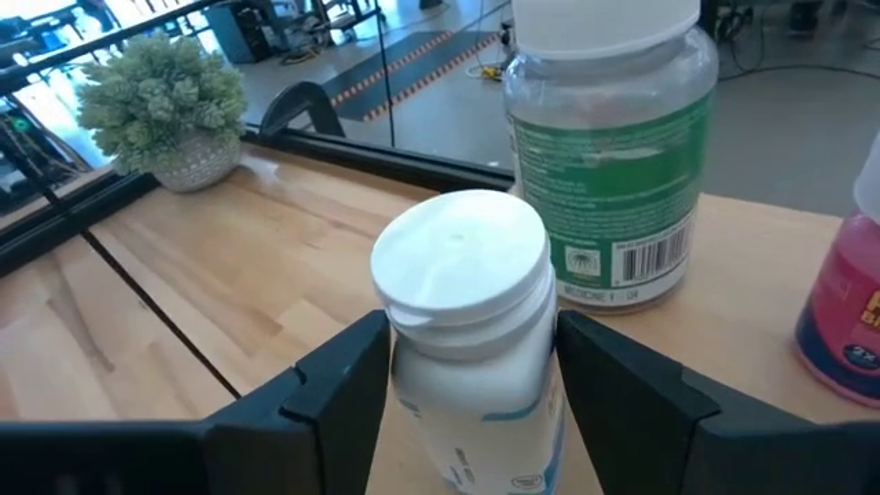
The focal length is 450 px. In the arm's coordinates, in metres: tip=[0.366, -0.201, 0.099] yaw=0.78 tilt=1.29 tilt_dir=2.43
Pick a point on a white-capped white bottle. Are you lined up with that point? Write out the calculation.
White-capped white bottle: at (468, 316)
Going straight down, the gripper lands at: (479, 325)
Offset right in the image ≈ 0.001 m
Offset up in the image ≈ -0.016 m, after correcting for the viewing angle (in raw pixels, the point is above the landing spot)
Image right, in the arm's axes = (cos(yaw), sin(yaw)) = (cos(0.78), sin(0.78)) = (0.711, 0.703)
Image up, in the arm's axes = (-sin(yaw), cos(yaw)) = (-0.703, 0.711)
Move = offset right * image right + offset up * image up = 0.001 * (0.711, 0.703) + (-0.016) * (-0.703, 0.711) = (0.012, -0.011) m
Target = tip + move = (0.366, -0.201) + (0.012, -0.011) = (0.378, -0.212) m
Length of the move = sqrt(0.012^2 + (-0.011)^2) = 0.016 m
Lined up (within 0.02 m)? 0.016 < 0.02, so yes
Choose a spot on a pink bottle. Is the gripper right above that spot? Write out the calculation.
Pink bottle: at (846, 303)
Going straight down, the gripper lands at: (479, 325)
Offset right in the image ≈ 0.098 m
Offset up in the image ≈ 0.012 m
Image right, in the arm's axes = (cos(yaw), sin(yaw)) = (cos(0.78), sin(0.78)) = (0.711, 0.703)
Image up, in the arm's axes = (-sin(yaw), cos(yaw)) = (-0.703, 0.711)
Move = offset right * image right + offset up * image up = 0.098 * (0.711, 0.703) + 0.012 * (-0.703, 0.711) = (0.061, 0.077) m
Target = tip + move = (0.366, -0.201) + (0.061, 0.077) = (0.427, -0.124) m
Length of the move = sqrt(0.061^2 + 0.077^2) = 0.098 m
Lined up (within 0.02 m)? 0.098 >= 0.02, so no
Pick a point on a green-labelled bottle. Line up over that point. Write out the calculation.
Green-labelled bottle: at (613, 151)
Going straight down, the gripper lands at: (479, 325)
Offset right in the image ≈ 0.046 m
Offset up in the image ≈ 0.042 m
Image right, in the arm's axes = (cos(yaw), sin(yaw)) = (cos(0.78), sin(0.78)) = (0.711, 0.703)
Image up, in the arm's axes = (-sin(yaw), cos(yaw)) = (-0.703, 0.711)
Move = offset right * image right + offset up * image up = 0.046 * (0.711, 0.703) + 0.042 * (-0.703, 0.711) = (0.003, 0.062) m
Target = tip + move = (0.366, -0.201) + (0.003, 0.062) = (0.369, -0.139) m
Length of the move = sqrt(0.003^2 + 0.062^2) = 0.062 m
Lined up before moving (within 0.02 m)? 0.062 >= 0.02, so no
